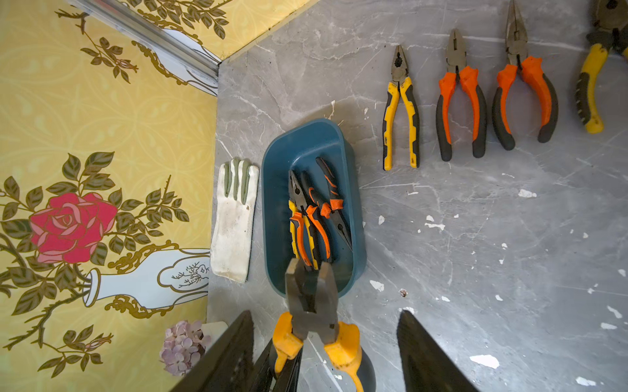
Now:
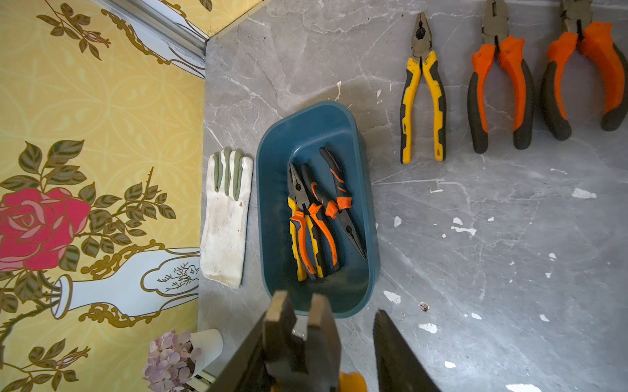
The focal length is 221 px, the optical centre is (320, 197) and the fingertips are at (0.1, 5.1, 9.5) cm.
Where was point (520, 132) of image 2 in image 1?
[476, 144]
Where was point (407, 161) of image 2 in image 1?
[388, 168]
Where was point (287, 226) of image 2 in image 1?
[288, 225]
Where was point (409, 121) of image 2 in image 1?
[389, 134]
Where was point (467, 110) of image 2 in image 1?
[436, 126]
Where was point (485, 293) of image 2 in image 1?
[452, 279]
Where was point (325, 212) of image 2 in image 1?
[320, 213]
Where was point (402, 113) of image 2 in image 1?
[384, 128]
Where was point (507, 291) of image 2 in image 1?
[470, 277]
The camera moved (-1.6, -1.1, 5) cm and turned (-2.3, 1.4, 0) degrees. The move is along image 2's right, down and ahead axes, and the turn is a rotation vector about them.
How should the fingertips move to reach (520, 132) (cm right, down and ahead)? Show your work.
Same point in image 1: (476, 144)
Lens distortion: small
Corrected for the turn = (476, 144) rotated by (2.3, -1.4, 0) degrees = (470, 135)
Shift in x = 470 - 520 = -50 px
Pixels from centre = 470 - 320 = 150 px
Depth = (focal length × move right - pixels from centre × move ahead) / shift = (221 × (-1.6) - 150 × 5) / (-50) = (-353.6 - 750) / (-50) = -1103.6 / (-50) = 22.1 cm
Right of the camera ≈ 20.1 cm
Down from the camera ≈ -6.0 cm
Offset = (right, down, depth) - fingertips = (20.1, -6.0, 22.1) - (0.1, 5.1, 9.5) = (20.0, -11.1, 12.6) cm
Between the fingers? no
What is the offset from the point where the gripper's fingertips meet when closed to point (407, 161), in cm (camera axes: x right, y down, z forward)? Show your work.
Same point in image 1: (388, 168)
Lens distortion: small
Corrected for the turn = (388, 168) rotated by (2.3, -1.4, 0) degrees = (383, 159)
Shift in x = 383 - 407 = -24 px
Pixels from centre = 383 - 320 = 63 px
Depth = (focal length × move right - pixels from centre × move ahead) / shift = (221 × (-1.6) - 63 × 5) / (-24) = (-353.6 - 315) / (-24) = -668.6 / (-24) = 27.9 cm
Right of the camera ≈ 11.0 cm
Down from the camera ≈ -4.2 cm
Offset = (right, down, depth) - fingertips = (11.0, -4.2, 27.9) - (0.1, 5.1, 9.5) = (10.9, -9.3, 18.4) cm
Between the fingers? no
